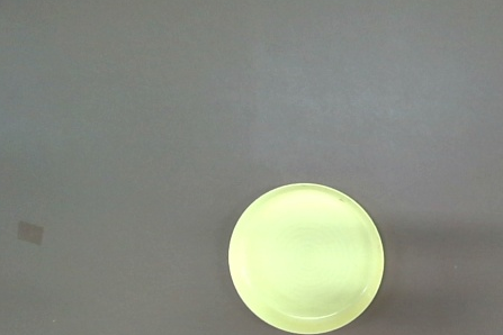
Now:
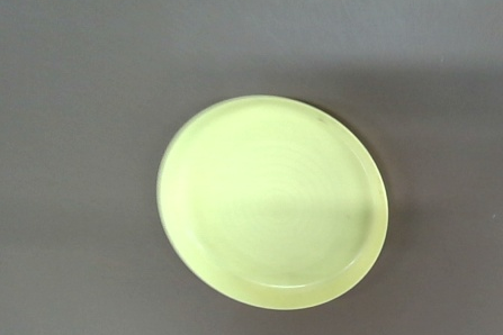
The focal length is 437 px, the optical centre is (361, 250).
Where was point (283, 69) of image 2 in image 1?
[321, 169]
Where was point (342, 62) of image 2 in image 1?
[358, 167]
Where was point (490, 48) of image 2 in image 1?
[448, 163]
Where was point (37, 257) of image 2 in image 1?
[126, 290]
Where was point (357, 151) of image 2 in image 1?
[364, 221]
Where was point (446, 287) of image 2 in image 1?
[423, 323]
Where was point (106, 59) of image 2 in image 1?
[210, 158]
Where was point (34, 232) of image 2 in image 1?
[130, 270]
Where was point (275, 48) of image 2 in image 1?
[317, 157]
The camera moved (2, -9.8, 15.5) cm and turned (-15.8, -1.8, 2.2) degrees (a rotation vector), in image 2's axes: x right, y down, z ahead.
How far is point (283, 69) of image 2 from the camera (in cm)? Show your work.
Same point in image 1: (321, 169)
Lens distortion: small
Without the rotation = (321, 169) rotated by (15.8, 1.8, -2.2) degrees = (326, 36)
Shift in x = 326 - 283 = 43 px
Pixels from centre = 326 - 361 = -35 px
Depth = (focal length * move right - pixels from centre * move ahead) / shift = (437 * 2 - (-35) * 15.5) / 43 = (874 - (-542.5)) / 43 = 1416.5 / 43 = 32.9 cm
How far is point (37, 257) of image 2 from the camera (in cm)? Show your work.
Same point in image 1: (126, 290)
Lens distortion: small
Without the rotation = (126, 290) rotated by (15.8, 1.8, -2.2) degrees = (141, 178)
Shift in x = 141 - 37 = 104 px
Pixels from centre = 141 - 361 = -220 px
Depth = (focal length * move right - pixels from centre * move ahead) / shift = (437 * 2 - (-220) * 15.5) / 104 = (874 - (-3410)) / 104 = 4284 / 104 = 41.2 cm
